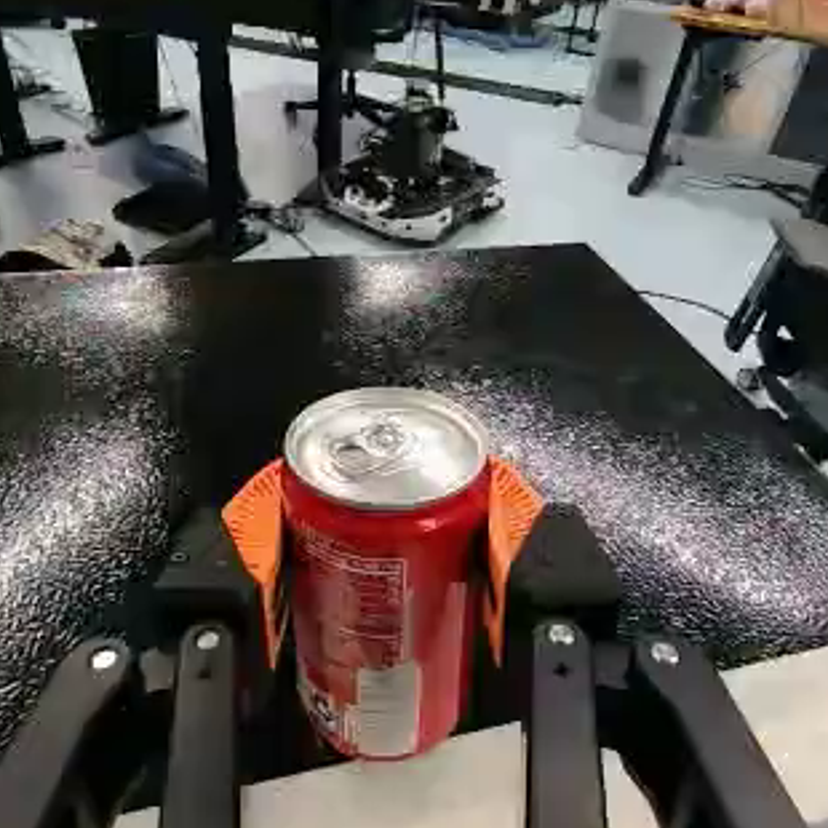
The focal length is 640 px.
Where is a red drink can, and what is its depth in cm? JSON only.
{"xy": [383, 604], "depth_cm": 16.5}
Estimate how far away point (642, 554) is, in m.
0.277
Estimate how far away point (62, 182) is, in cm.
256.3
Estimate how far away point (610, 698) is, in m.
0.118
